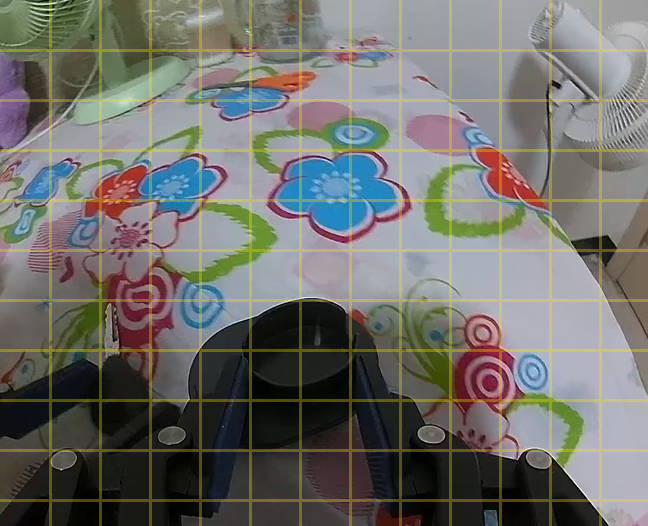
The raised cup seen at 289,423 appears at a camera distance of 112 millimeters.
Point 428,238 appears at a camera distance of 180 millimeters.
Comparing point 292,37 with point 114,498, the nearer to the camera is point 114,498.
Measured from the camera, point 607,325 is 136 millimeters away.
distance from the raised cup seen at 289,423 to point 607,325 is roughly 154 millimeters
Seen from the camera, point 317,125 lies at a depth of 266 millimeters.
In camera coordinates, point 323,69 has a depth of 357 millimeters.
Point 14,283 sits 187 millimeters from the camera.
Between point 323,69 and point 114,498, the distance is 401 millimeters.
